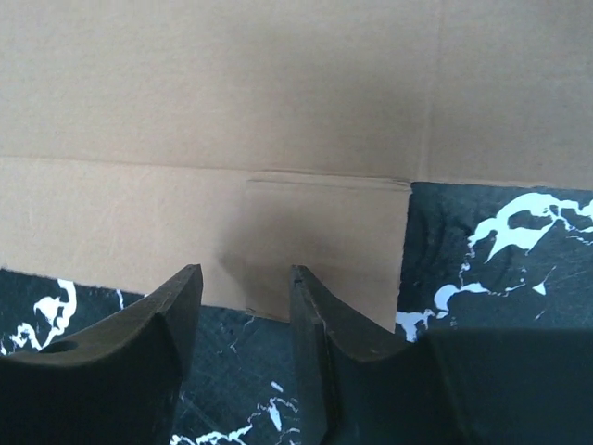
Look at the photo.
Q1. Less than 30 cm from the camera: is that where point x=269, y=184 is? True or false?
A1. True.

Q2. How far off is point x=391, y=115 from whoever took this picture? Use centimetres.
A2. 13.5

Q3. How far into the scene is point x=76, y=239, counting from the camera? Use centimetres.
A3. 19.1

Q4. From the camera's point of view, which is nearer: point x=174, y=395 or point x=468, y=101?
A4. point x=174, y=395

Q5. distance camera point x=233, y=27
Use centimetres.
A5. 14.3

